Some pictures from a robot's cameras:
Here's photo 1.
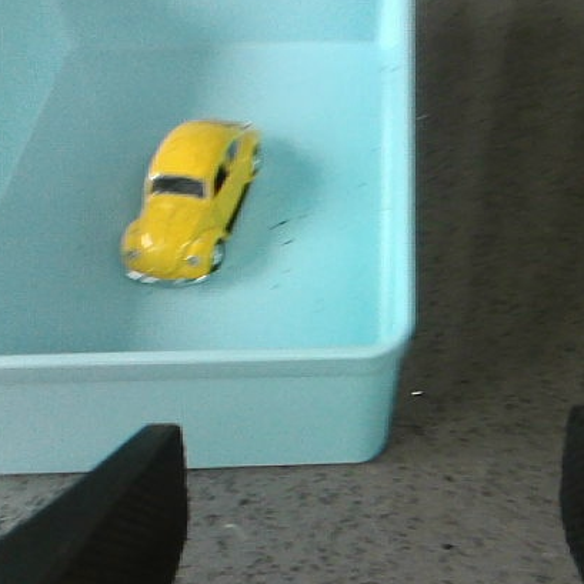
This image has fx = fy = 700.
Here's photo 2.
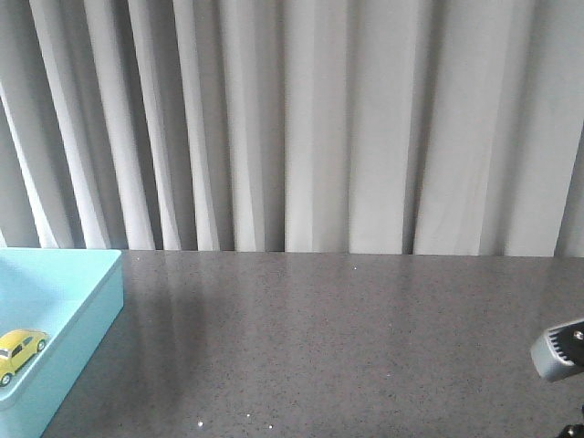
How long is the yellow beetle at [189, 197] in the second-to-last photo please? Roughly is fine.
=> Approximately 4 inches.
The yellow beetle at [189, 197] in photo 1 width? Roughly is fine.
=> Approximately 2 inches.
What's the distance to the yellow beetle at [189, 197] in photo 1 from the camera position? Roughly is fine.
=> Approximately 14 inches.
